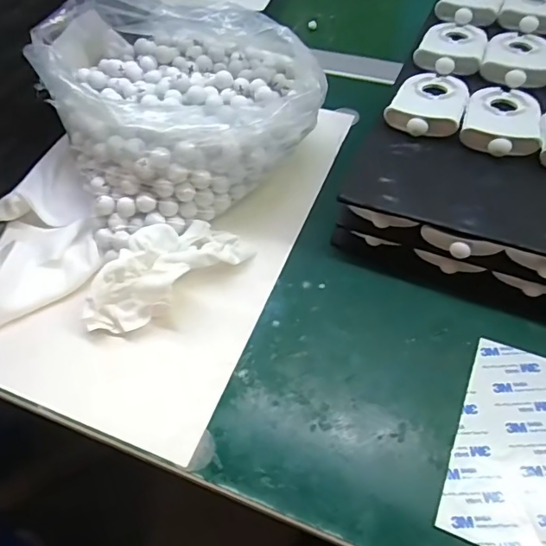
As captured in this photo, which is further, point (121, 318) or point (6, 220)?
point (6, 220)

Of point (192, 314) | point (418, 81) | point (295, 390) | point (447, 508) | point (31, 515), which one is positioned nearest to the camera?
point (447, 508)

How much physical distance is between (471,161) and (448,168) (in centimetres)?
1.9

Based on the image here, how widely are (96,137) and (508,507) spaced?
398mm

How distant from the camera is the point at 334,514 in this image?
302 millimetres

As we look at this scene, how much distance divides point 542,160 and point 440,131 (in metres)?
0.079

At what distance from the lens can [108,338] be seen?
0.387m

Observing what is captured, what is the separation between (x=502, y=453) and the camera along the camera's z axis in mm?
315

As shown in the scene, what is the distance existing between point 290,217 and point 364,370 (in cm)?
16.2

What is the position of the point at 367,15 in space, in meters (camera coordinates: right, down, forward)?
(0.147, -0.400, 0.773)

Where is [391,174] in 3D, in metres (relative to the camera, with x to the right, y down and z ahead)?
(0.093, -0.077, 0.387)

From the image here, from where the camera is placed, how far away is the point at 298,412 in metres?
0.342

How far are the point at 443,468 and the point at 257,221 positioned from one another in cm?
25.5

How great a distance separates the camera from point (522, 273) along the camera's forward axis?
36.2cm

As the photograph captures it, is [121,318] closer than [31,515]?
Yes

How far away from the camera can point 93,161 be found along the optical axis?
1.371ft

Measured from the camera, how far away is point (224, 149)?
391 millimetres

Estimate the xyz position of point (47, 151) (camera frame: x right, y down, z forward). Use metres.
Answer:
(-0.230, -0.124, 0.506)

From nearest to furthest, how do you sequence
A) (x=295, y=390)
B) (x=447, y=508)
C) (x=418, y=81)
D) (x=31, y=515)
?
1. (x=447, y=508)
2. (x=295, y=390)
3. (x=418, y=81)
4. (x=31, y=515)

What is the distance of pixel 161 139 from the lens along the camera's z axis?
400mm

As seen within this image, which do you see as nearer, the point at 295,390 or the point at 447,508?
the point at 447,508

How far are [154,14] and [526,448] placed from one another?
46.3 centimetres

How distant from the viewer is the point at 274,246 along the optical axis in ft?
1.410
